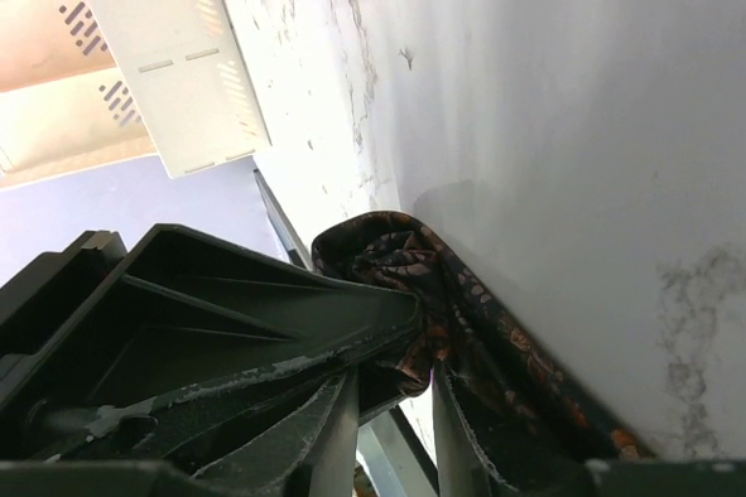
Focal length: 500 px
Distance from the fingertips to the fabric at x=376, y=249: four centimetres.
